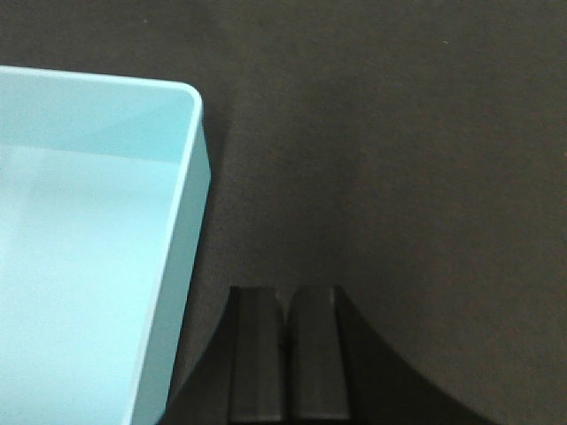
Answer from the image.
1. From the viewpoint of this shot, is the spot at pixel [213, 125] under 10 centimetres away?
No
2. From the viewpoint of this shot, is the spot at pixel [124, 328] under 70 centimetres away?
Yes
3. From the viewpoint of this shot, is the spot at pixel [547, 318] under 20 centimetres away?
No
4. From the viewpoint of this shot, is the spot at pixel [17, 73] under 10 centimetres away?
No
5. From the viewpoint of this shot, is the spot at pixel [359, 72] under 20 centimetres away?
No
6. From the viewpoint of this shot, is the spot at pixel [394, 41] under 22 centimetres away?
No
